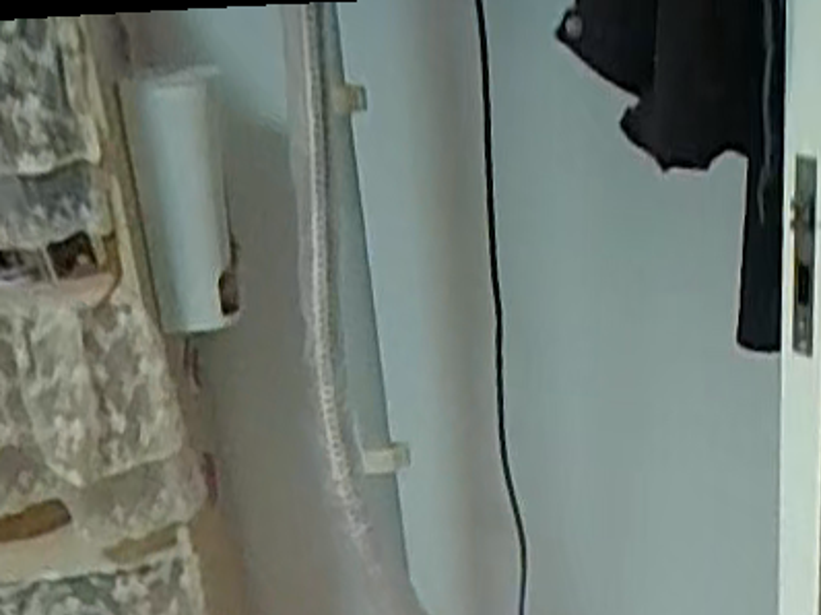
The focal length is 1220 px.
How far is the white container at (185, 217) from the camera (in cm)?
143.1
